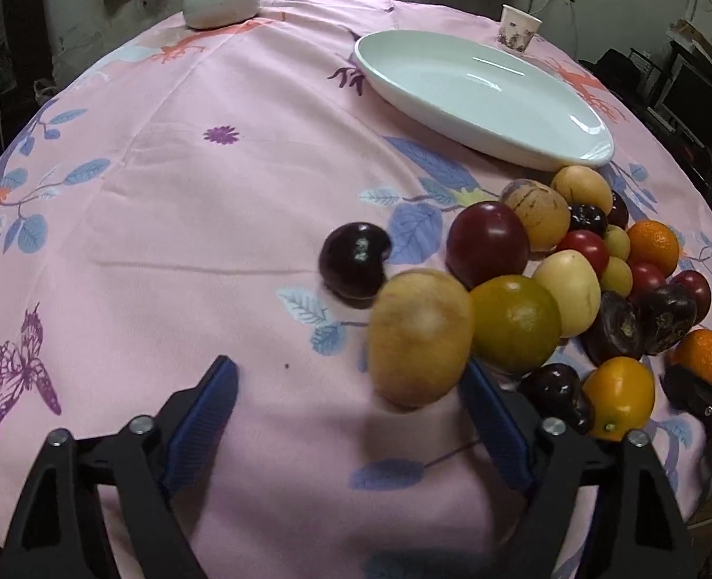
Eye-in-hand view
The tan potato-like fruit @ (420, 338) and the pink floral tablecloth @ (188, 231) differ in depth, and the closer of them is the tan potato-like fruit.
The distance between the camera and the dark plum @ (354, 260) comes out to 0.126 m.
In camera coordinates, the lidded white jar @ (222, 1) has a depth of 0.331 m.
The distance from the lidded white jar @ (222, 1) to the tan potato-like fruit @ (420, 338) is 0.566 m.
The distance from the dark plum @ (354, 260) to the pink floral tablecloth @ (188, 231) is 0.089 m.
